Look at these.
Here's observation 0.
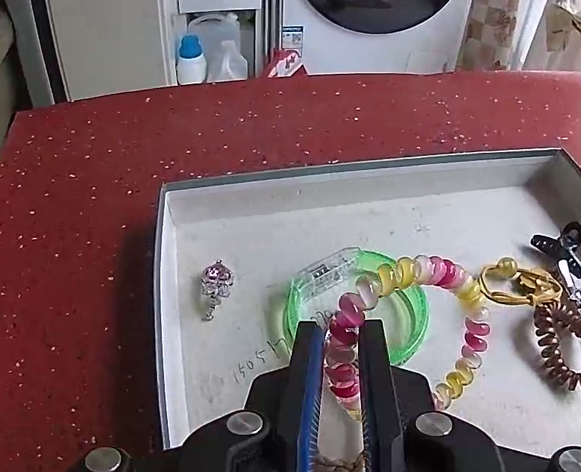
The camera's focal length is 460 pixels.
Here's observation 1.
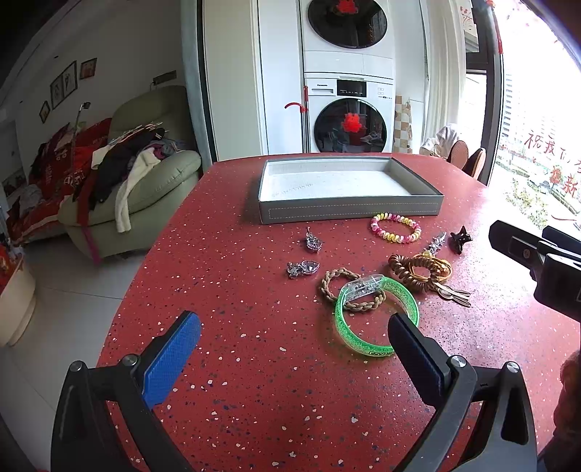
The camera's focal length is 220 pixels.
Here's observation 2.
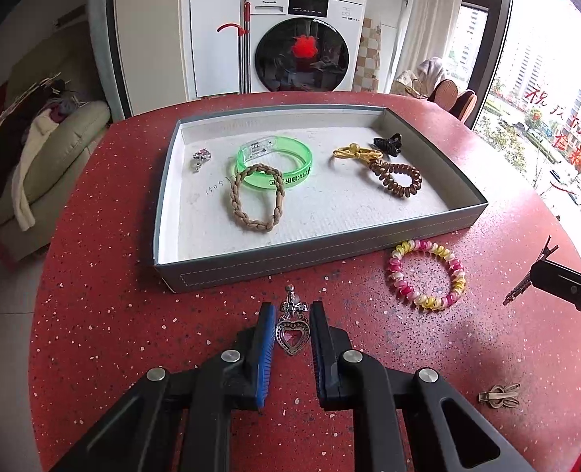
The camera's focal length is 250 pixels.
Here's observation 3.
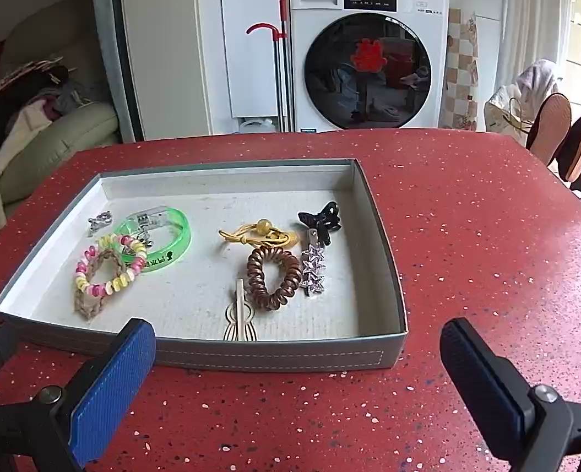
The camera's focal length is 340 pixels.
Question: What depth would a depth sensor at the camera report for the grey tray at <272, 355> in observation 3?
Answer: 17.3 cm

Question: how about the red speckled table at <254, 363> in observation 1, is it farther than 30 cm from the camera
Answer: No

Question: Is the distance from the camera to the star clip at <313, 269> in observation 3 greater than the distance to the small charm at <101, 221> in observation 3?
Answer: No

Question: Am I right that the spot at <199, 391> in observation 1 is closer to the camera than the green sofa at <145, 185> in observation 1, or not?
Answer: Yes

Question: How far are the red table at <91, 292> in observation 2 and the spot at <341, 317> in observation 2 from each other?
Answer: 19.5 cm

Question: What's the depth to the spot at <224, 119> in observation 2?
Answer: 26.6 cm

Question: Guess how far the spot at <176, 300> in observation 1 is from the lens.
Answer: 21.1 cm

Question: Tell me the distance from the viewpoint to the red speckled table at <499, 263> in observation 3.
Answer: 24.9 cm

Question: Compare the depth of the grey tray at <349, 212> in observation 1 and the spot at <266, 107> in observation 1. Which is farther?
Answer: The spot at <266, 107> in observation 1

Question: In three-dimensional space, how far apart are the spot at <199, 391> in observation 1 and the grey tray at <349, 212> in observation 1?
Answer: 27.4 cm

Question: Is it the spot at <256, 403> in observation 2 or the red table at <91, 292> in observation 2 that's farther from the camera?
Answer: The red table at <91, 292> in observation 2

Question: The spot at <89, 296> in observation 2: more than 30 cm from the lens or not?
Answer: No

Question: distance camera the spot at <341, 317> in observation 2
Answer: 15.0 cm

